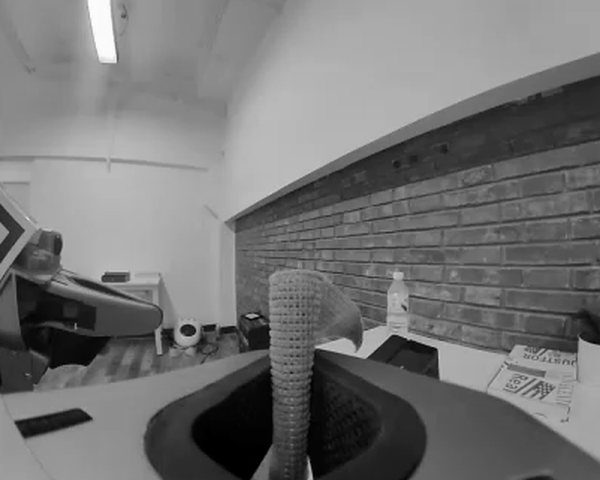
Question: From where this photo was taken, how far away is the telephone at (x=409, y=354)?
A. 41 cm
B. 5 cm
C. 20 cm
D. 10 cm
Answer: A

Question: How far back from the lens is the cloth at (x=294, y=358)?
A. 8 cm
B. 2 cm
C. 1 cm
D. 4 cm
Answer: A

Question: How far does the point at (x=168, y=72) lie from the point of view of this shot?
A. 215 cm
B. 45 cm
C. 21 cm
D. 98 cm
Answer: A

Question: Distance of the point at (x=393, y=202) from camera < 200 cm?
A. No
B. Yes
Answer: B

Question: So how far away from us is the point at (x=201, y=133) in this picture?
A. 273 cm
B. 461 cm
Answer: A

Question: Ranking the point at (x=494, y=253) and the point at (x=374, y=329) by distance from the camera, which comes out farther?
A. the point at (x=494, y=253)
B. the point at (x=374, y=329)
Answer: B

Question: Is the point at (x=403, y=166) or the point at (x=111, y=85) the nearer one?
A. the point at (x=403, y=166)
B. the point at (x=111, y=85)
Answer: A

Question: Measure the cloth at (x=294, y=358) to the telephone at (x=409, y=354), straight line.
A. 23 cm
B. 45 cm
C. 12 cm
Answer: B

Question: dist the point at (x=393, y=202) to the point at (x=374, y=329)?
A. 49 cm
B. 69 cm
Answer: A

